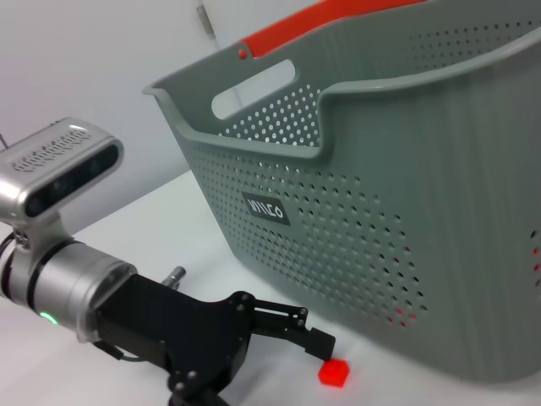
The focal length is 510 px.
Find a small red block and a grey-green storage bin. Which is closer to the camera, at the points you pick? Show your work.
Small red block: pixel (333, 374), depth ≈ 35.0 cm
Grey-green storage bin: pixel (390, 213), depth ≈ 26.6 cm
Compare the depths: 26.6 < 35.0
Answer: grey-green storage bin
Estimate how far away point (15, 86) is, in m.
0.746
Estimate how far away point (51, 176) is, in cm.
31.4
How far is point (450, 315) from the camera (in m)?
0.279
